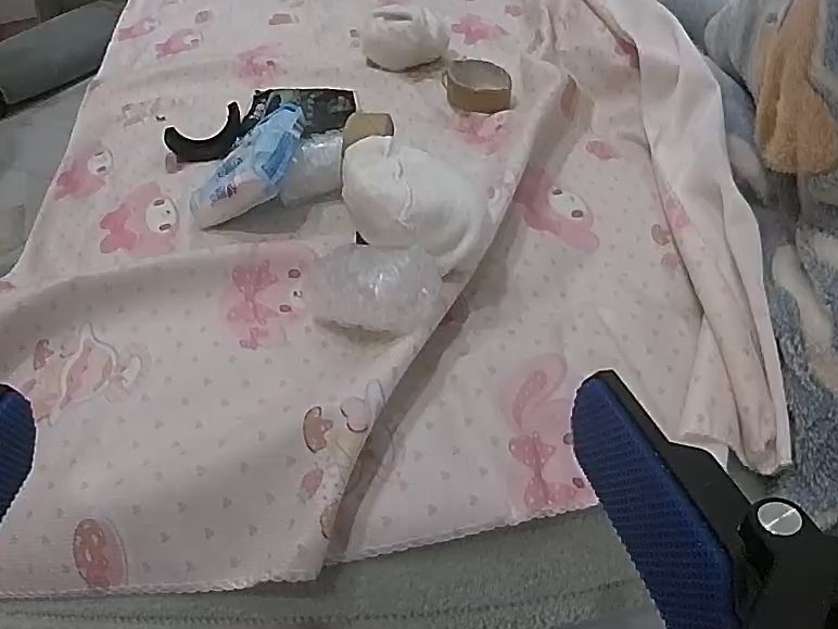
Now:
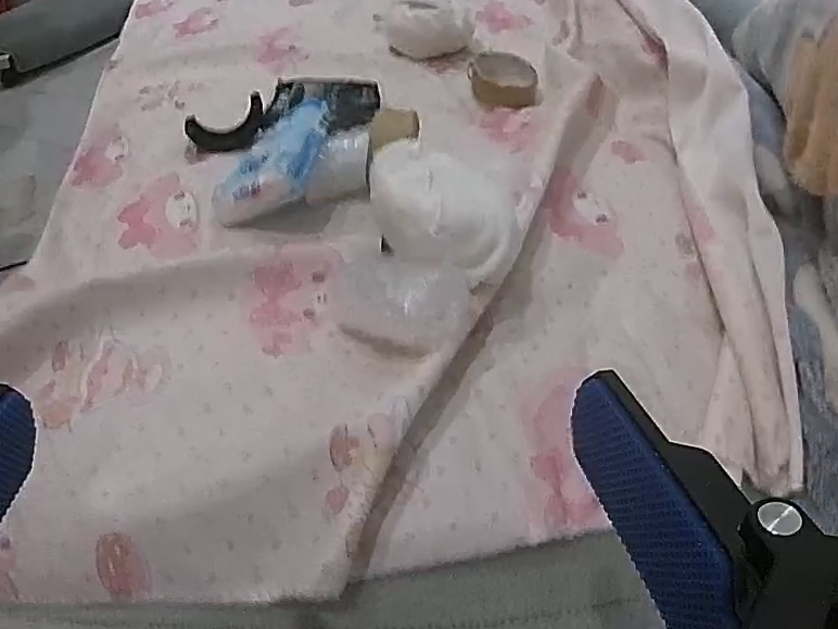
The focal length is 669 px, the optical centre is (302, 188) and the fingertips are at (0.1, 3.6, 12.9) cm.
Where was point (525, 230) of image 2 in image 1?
[498, 223]
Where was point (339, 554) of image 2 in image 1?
[314, 535]
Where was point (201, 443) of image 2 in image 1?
[178, 434]
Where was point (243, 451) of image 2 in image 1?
[220, 439]
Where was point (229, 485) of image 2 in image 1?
[206, 471]
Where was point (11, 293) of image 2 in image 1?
out of view
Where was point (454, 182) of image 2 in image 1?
[425, 175]
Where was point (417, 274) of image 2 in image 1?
[388, 260]
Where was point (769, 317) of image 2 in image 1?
[748, 302]
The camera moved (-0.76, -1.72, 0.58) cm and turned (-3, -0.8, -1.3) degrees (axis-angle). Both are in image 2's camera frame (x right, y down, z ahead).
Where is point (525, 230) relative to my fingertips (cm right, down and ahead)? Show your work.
Match in image 1: (498, 223)
Lens distortion: small
Without the rotation = (498, 223) rotated by (3, 0.8, 1.3) degrees = (507, 193)
Shift in y = 193 - 230 = -37 px
Pixels from centre = 193 - 188 = 5 px
Depth = (focal length · move down - pixels from centre · move ahead) / shift = (669 · (-1.72) - 5 · 0.58) / (-37) = (-1150.68 - 2.9) / (-37) = -1153.58 / (-37) = 31.2 cm
Right of the camera ≈ 10.8 cm
Down from the camera ≈ 2.0 cm
From the fingertips = (right, down, depth) - fingertips = (10.8, 2.0, 31.2) - (0.1, 3.6, 12.9) = (10.7, -1.6, 18.3) cm
Between the fingers? no
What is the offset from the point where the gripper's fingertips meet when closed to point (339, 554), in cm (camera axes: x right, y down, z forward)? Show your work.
Match in image 1: (314, 535)
Lens distortion: too large to triangulate
Depth by eye ≈ 19.3 cm
Right of the camera ≈ 1.2 cm
Down from the camera ≈ 11.8 cm
From the fingertips = (right, down, depth) - fingertips = (1.2, 11.8, 19.3) - (0.1, 3.6, 12.9) = (1.1, 8.2, 6.4) cm
Between the fingers? no
